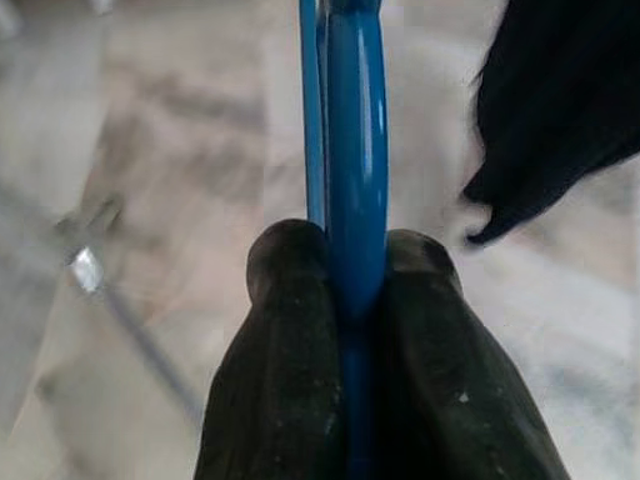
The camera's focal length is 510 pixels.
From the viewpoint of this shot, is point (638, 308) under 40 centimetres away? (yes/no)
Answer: no
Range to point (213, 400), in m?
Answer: That's 0.063 metres.
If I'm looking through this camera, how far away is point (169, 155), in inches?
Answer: It's 36.0 inches away.
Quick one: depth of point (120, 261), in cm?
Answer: Estimated at 83.8 centimetres.
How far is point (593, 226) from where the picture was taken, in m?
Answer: The depth is 0.875 metres.
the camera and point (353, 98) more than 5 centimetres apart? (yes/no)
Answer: yes
